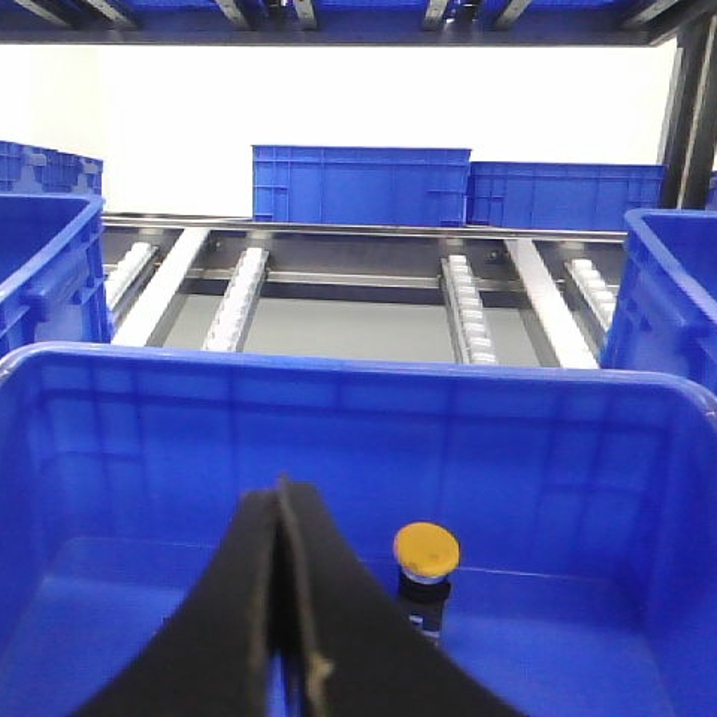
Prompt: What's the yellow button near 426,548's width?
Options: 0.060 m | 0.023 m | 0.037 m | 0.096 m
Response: 0.037 m

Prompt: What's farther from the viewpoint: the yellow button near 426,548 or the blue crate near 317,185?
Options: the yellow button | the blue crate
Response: the blue crate

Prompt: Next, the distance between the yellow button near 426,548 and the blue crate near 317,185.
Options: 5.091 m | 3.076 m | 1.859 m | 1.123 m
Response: 1.123 m

